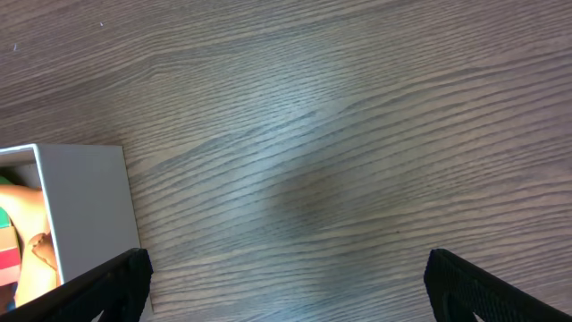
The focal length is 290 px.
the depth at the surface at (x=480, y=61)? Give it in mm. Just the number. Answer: 289
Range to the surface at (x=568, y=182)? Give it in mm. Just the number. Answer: 288
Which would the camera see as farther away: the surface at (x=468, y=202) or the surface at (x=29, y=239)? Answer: surface at (x=468, y=202)
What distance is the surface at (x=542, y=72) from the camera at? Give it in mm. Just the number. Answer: 286
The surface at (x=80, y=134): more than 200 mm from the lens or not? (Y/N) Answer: Y
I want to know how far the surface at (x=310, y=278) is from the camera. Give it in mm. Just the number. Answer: 304
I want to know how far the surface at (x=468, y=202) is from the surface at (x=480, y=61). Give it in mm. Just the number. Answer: 143
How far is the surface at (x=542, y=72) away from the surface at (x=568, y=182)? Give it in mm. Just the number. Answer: 113
